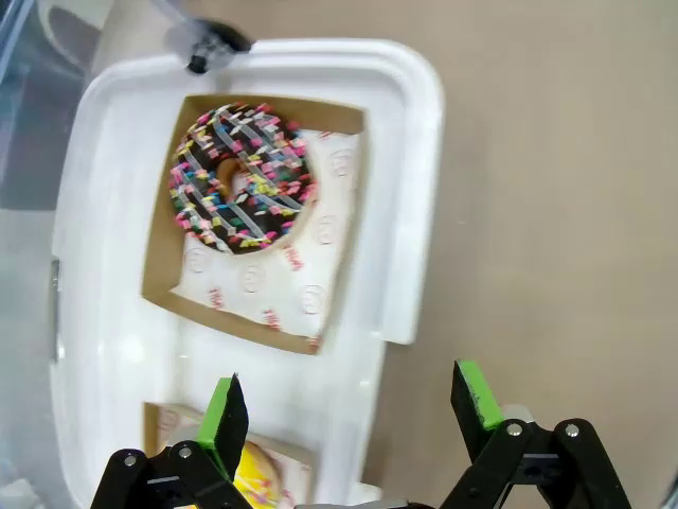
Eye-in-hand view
* **camera range to the outer donut at x=264, y=474:** 22.2 cm.
* **the outer donut at x=264, y=474 to pixel x=545, y=296 straight line:** 21.2 cm.
* **true distance pixel x=221, y=56 to pixel x=607, y=226:** 27.4 cm.
* **pixel x=63, y=361 distance to camera:** 29.1 cm.
* **pixel x=86, y=203 depth value:** 28.6 cm.
* **depth at pixel x=607, y=226:** 20.2 cm.
* **camera range to pixel x=545, y=296:** 21.2 cm.
